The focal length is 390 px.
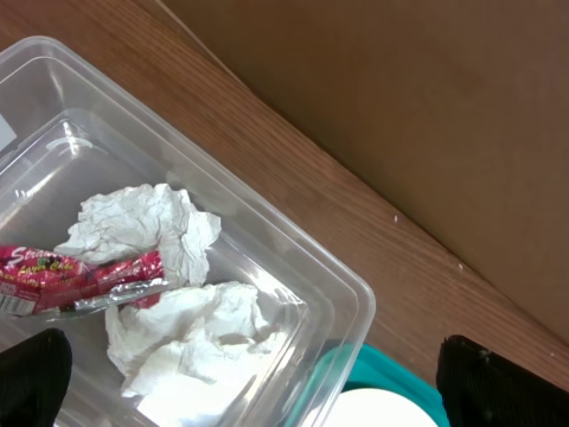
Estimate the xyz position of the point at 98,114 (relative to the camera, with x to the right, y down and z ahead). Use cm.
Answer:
(-15.5, -8.3, 31.0)

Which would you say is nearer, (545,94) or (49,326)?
(545,94)

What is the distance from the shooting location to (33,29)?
0.361 meters

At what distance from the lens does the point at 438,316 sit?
1.413 ft

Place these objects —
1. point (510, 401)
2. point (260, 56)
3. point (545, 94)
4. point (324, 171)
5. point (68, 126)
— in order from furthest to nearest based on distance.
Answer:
point (324, 171) > point (260, 56) > point (68, 126) > point (545, 94) > point (510, 401)

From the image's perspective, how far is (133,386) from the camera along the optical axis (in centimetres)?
28.5

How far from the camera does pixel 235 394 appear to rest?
326mm

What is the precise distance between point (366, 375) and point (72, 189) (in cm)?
32.5

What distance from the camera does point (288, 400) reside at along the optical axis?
0.340 metres

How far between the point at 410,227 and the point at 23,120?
397 millimetres

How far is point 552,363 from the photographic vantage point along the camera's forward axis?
0.467 metres

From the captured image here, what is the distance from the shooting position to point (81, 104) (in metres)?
0.313

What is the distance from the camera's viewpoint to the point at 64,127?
335mm

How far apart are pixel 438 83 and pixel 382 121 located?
0.068 metres

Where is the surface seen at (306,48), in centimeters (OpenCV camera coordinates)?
(1.9, -14.8, 34.6)

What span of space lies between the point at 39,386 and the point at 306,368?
0.301 m

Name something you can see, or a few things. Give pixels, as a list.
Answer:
- clear tub (338, 285)

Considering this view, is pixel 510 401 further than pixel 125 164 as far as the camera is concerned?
No
